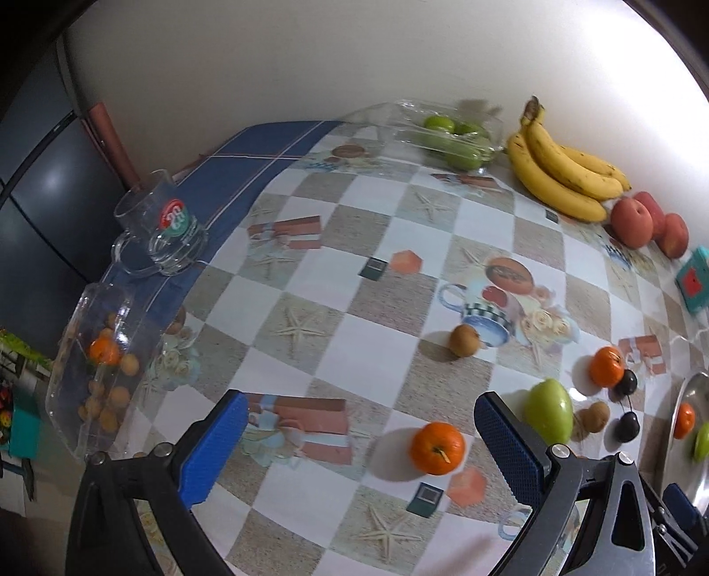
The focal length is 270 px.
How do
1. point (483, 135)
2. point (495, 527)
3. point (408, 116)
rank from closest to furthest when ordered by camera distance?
point (495, 527) < point (483, 135) < point (408, 116)

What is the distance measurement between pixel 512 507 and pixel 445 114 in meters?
0.501

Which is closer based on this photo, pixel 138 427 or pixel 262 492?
pixel 262 492

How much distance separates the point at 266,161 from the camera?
0.380 meters

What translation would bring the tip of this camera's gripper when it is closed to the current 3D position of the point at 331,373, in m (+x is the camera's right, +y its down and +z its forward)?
(-0.021, 0.013, 0.076)

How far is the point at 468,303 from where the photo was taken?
0.223 m

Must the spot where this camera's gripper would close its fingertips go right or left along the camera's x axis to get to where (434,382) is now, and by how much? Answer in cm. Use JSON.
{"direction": "right", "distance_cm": 5.7}

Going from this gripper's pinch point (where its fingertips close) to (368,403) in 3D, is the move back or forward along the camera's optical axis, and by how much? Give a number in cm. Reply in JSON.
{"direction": "forward", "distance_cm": 6.2}

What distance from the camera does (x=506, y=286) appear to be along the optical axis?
22.6 cm

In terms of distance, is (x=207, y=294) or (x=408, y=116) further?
(x=408, y=116)

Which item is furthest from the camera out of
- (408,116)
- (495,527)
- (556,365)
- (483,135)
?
(408,116)

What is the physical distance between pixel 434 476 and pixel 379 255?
19.7 centimetres

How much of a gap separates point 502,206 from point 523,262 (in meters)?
0.084

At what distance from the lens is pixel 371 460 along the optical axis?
172mm

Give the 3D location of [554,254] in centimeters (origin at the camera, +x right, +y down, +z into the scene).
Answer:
(21.1, -6.2, 23.4)

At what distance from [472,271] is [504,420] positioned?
182 millimetres

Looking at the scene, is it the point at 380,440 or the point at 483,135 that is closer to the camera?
the point at 380,440

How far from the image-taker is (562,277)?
221 mm

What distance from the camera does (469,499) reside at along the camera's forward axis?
149mm

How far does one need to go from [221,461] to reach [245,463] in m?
0.126

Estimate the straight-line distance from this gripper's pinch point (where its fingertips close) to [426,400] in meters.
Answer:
0.083

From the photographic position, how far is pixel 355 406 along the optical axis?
19.3 cm

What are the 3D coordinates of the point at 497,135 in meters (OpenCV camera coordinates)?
(0.203, -0.258, 0.298)

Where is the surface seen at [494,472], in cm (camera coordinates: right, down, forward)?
(9.9, 11.7, 15.6)

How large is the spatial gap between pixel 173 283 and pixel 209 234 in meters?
0.079

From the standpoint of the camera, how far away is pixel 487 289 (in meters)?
0.227

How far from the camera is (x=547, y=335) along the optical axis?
0.653 ft
